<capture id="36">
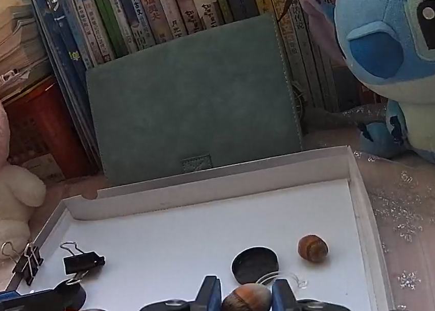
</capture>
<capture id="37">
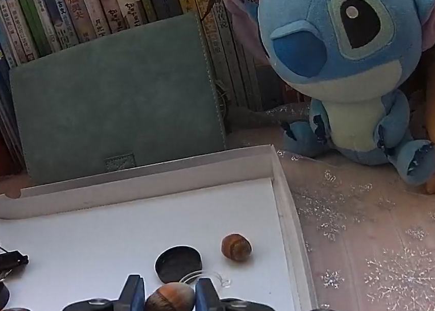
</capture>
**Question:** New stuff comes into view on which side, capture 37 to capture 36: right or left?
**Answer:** left

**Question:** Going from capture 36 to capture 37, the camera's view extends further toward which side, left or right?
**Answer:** right

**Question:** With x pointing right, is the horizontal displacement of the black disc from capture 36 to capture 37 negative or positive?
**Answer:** negative

